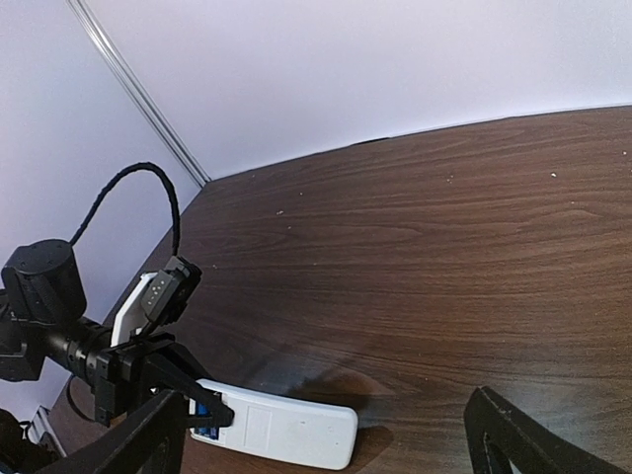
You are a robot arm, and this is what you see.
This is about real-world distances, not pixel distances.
pixel column 230, row 207 distance from pixel column 382, row 319: 45.1 centimetres
pixel column 230, row 207 vs pixel column 531, row 297 depth delta: 41.7 centimetres
true distance pixel column 406, row 431 to pixel column 355, row 302: 15.0 centimetres
